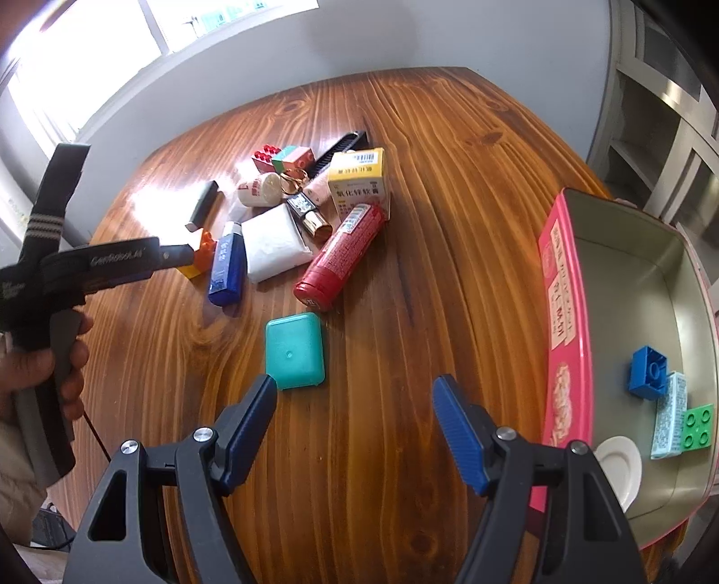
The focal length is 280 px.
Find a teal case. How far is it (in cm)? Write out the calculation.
Position in the image: (293, 339)
Edge pixels: (290, 315), (296, 387)
Size in pixels = sqrt((296 - 290)^2 + (387 - 315)^2) = 72 px
Actual size: about 5.0 cm
Distance from the camera = focal length * actual size / size in pixels = 280 * 5.0 / 72 = 19.4 cm
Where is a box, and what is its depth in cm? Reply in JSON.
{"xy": [358, 179], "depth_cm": 19.7}
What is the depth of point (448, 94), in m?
0.37
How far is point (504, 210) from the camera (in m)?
0.22
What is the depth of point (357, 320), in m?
0.20
